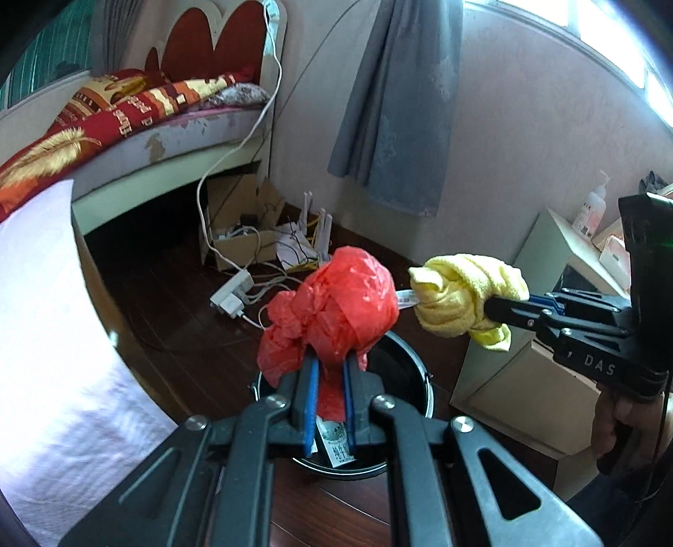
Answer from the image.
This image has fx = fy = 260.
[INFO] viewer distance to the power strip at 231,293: 64.9 centimeters
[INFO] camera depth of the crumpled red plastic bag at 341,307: 10.5 centimeters
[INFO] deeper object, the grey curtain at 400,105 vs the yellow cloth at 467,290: the grey curtain
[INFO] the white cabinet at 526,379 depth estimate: 37.1 centimeters
